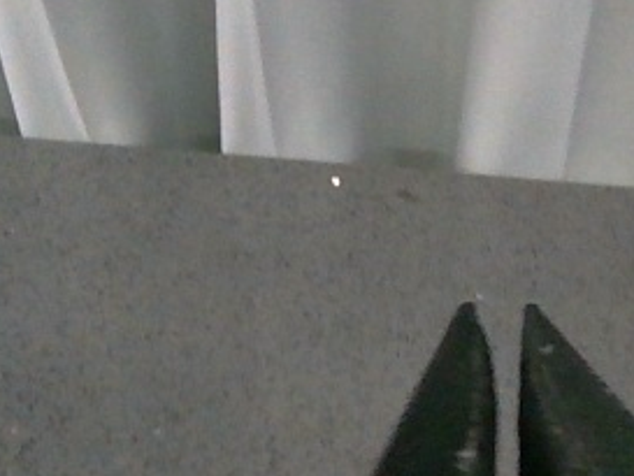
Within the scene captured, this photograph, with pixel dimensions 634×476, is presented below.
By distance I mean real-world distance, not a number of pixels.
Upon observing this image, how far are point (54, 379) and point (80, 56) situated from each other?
19.7 cm

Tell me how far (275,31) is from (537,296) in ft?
0.664

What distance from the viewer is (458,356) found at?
0.088 m

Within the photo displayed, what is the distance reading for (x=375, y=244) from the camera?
52.4 cm

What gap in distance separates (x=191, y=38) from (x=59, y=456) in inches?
10.38

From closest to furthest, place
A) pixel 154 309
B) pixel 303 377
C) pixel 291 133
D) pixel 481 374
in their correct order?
pixel 481 374, pixel 303 377, pixel 154 309, pixel 291 133

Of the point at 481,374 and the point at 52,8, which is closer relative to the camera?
the point at 481,374

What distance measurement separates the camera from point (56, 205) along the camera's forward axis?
0.561 meters

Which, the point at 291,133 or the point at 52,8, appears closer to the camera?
the point at 52,8

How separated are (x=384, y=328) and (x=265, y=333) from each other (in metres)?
0.059

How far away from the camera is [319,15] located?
50.4cm

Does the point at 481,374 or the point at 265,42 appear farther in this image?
the point at 265,42

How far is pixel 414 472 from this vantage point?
2.91 inches

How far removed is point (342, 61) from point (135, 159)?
151mm

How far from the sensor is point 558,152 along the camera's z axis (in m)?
0.546

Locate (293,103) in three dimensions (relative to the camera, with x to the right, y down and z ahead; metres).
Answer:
(-0.013, -0.080, 0.550)

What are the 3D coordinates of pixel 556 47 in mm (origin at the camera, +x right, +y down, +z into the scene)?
(130, -103, 488)

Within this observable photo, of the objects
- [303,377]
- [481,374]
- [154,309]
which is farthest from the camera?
[154,309]

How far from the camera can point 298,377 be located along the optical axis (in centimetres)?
45.1

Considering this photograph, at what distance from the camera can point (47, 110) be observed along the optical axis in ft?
1.939

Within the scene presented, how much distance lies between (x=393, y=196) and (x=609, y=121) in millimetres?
135

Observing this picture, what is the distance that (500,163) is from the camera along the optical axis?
0.565m

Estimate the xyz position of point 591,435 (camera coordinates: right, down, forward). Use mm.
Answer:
(23, 16, 77)
